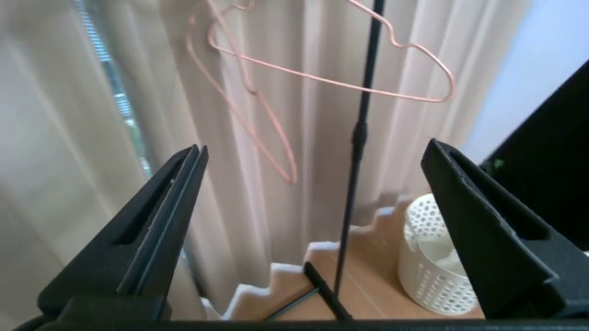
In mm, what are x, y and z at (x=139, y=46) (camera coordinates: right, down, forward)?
(-266, -207, 521)

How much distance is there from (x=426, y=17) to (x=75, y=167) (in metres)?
0.982

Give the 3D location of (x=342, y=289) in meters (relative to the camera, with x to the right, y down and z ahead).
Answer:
(0.214, 0.519, 1.243)

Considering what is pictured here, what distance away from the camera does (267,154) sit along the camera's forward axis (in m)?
0.906

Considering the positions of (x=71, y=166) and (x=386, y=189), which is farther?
(x=386, y=189)

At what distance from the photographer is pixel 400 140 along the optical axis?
121.6 centimetres

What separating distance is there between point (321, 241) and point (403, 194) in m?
0.503

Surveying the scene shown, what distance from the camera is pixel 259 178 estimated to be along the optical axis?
0.964 metres

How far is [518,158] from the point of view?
1.948 ft

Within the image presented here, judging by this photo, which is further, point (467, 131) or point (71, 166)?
point (467, 131)

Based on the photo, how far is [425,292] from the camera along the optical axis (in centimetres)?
109.1

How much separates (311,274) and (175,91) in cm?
95.8

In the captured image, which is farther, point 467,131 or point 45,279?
point 467,131

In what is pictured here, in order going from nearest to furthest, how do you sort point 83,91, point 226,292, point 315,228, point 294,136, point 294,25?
point 83,91
point 294,25
point 294,136
point 226,292
point 315,228

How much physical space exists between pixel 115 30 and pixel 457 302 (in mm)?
1248

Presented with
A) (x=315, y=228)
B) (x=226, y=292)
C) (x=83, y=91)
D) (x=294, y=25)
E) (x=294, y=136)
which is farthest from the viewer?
(x=315, y=228)

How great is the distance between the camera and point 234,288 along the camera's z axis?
1.183 metres

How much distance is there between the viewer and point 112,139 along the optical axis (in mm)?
586

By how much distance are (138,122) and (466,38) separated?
3.568 ft

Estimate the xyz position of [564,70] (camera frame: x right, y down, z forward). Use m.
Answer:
(0.986, -0.341, 1.073)

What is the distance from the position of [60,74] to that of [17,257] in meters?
0.420

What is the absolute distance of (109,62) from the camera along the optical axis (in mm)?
514

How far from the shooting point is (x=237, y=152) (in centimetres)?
76.2
